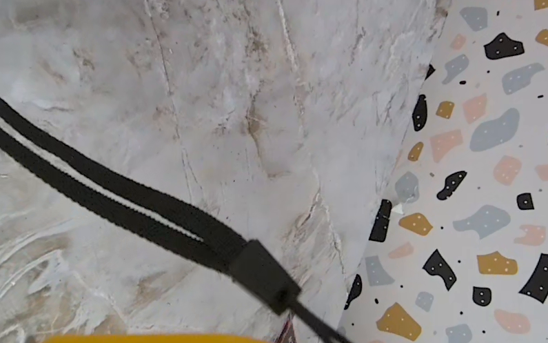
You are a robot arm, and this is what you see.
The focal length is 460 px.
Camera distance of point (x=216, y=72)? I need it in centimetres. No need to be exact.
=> 34
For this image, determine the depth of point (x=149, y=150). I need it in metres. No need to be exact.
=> 0.31
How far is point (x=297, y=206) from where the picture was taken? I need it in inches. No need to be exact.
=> 18
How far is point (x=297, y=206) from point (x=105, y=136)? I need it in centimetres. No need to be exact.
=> 23
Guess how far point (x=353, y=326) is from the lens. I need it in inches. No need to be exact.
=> 26
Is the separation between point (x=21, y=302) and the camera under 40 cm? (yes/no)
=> yes
